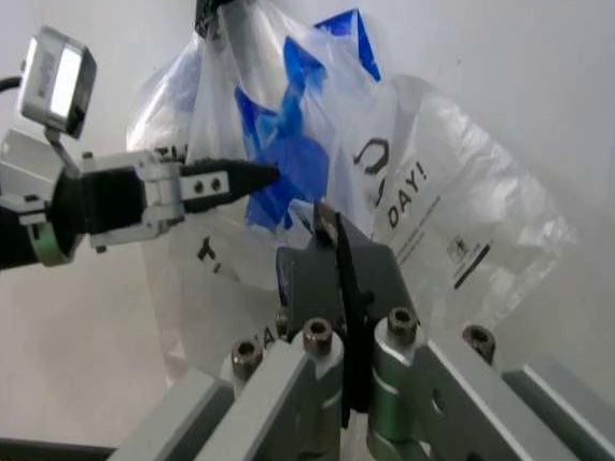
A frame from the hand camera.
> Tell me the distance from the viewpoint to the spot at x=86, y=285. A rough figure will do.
Roughly 59 cm from the viewpoint.
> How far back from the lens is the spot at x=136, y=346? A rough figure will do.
Maybe 60 cm.
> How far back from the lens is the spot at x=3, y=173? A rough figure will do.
19 cm, roughly.
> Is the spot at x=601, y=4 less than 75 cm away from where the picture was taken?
Yes.
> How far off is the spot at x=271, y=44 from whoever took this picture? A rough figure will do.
Maybe 37 cm.
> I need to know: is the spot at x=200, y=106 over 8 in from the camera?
Yes.
